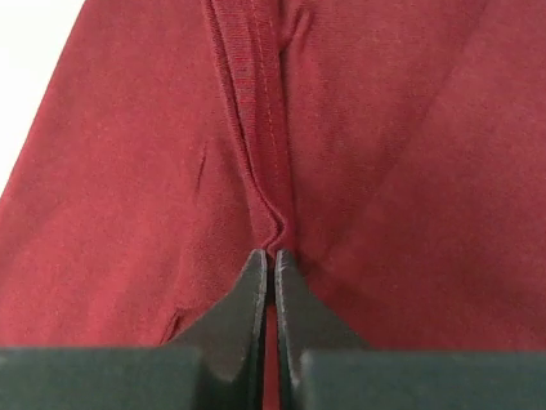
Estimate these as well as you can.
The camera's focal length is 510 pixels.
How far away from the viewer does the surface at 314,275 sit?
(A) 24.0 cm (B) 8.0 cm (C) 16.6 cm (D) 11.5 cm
C
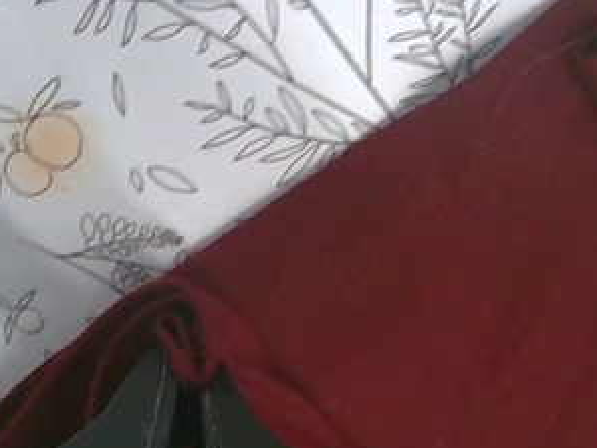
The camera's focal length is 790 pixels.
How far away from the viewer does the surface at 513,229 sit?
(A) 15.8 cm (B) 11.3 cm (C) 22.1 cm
A
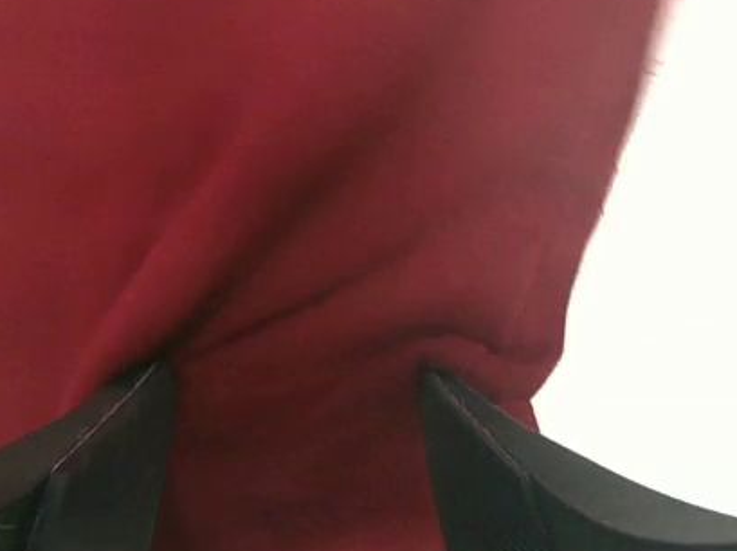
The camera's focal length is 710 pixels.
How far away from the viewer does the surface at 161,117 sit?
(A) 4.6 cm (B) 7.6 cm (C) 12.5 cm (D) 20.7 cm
C
